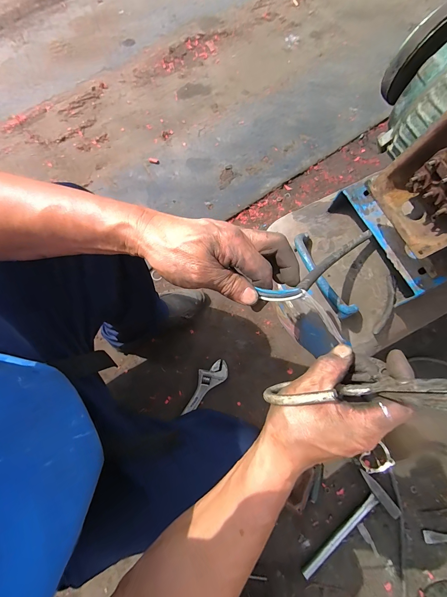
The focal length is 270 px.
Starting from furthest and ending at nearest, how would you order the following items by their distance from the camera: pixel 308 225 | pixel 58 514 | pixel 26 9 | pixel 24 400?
pixel 26 9
pixel 308 225
pixel 24 400
pixel 58 514

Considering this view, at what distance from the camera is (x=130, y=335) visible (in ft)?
2.065

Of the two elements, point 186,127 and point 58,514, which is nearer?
point 58,514

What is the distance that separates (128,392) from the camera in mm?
675

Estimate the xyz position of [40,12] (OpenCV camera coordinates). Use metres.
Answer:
(-0.489, -0.762, 0.725)

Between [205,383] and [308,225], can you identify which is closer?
[308,225]

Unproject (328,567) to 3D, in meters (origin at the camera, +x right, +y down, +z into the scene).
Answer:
(0.235, 0.601, 0.607)

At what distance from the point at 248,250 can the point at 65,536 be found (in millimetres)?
299

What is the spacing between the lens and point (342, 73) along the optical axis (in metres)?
0.833

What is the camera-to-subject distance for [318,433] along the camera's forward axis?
8.13 inches

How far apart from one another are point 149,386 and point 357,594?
0.643 metres

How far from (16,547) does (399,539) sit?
755 mm

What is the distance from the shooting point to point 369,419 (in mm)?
201

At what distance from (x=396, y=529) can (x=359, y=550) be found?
0.095 m

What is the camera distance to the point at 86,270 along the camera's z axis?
1.495ft

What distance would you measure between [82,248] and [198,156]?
25.54 inches

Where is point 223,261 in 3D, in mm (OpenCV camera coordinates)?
(0, -31, 226)

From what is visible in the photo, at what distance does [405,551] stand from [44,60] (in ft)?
4.929

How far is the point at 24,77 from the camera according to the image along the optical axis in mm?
733

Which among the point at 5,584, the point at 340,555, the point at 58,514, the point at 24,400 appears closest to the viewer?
the point at 5,584

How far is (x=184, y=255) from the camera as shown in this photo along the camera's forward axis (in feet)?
0.721

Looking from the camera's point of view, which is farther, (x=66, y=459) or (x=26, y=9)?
(x=26, y=9)

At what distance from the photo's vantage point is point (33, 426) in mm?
271
